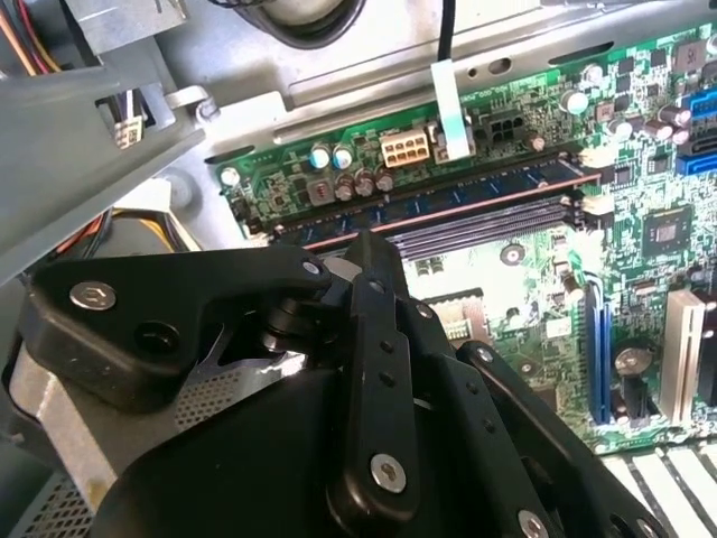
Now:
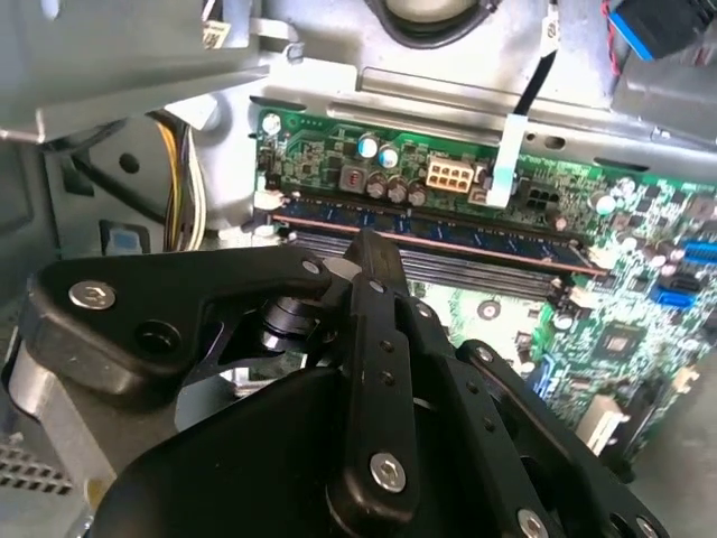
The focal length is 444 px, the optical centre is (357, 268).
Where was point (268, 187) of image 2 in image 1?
[252, 232]
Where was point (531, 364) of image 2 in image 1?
[580, 291]
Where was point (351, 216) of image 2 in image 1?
[329, 228]
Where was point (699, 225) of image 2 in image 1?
[698, 74]
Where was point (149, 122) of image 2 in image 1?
[134, 222]
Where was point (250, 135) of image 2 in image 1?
[219, 193]
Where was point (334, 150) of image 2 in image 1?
[294, 173]
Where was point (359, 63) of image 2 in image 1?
[281, 84]
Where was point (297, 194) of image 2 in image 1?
[279, 227]
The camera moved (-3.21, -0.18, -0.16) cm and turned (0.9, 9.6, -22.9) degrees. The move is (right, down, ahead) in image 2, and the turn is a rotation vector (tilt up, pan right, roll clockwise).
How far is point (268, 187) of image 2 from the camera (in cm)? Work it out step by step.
Match in image 1: (252, 232)
Lens distortion: small
With the camera's turn undone = (252, 232) rotated by (-0.9, -9.6, 22.9) degrees = (194, 182)
Disparity in x = 194 - 268 = -74 px
Pixels from centre = 194 - 357 = -163 px
Depth = (focal length × move right - pixels from centre × move ahead) / disparity = (444 × (-3.21) - (-163) × (-0.16)) / (-74) = (-1425.24 - 26.08) / (-74) = -1451.32 / (-74) = 19.6 cm
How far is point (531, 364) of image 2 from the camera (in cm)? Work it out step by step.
Match in image 1: (580, 291)
Lens distortion: small
With the camera's turn undone = (580, 291) rotated by (-0.9, -9.6, 22.9) degrees = (470, 362)
Disparity in x = 470 - 531 = -61 px
Pixels from centre = 470 - 357 = 113 px
Depth = (focal length × move right - pixels from centre × move ahead) / disparity = (444 × (-3.21) - 113 × (-0.16)) / (-61) = (-1425.24 - (-18.08)) / (-61) = -1407.16 / (-61) = 23.1 cm
